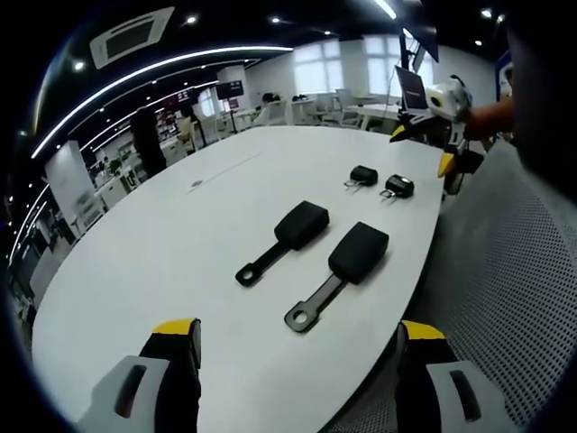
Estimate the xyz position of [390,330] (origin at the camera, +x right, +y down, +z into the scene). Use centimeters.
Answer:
(9.7, 10.4, 16.3)

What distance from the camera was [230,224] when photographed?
33.0cm

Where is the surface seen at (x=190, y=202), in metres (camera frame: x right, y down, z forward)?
(-0.264, -0.069, 0.420)

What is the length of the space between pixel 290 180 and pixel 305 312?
11.84 inches

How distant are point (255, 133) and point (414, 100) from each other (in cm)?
79.1

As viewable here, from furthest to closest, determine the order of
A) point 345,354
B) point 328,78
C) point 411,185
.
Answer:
point 328,78
point 411,185
point 345,354

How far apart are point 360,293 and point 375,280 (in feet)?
0.09

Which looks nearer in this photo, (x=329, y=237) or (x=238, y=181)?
(x=329, y=237)

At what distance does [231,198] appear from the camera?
0.40 metres

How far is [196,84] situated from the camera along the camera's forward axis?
3.63 meters

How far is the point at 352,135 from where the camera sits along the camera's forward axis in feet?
2.13

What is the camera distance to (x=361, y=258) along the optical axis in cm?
20.6

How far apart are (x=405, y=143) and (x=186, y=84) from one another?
5.78 m

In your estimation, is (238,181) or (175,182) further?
(175,182)

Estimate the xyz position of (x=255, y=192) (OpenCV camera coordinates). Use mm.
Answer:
(-89, -81, 400)

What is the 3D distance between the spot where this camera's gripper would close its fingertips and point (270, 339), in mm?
90

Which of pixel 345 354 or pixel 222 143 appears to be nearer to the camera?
pixel 345 354

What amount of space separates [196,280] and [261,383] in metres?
0.17

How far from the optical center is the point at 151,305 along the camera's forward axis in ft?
0.70

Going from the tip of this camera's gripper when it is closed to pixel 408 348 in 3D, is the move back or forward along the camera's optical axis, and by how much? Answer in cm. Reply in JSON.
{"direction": "back", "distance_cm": 4.9}

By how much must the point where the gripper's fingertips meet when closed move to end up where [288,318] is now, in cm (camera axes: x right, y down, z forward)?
(-1.2, 3.5, 7.2)

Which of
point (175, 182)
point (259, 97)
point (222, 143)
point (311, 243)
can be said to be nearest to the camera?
point (311, 243)

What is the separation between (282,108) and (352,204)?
328.7cm

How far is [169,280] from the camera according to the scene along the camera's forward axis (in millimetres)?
248

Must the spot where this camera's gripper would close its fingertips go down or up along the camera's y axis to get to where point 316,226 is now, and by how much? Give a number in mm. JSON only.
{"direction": "up", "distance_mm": 63}

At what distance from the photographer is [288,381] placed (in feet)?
0.47

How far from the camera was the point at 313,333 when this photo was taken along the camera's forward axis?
177mm
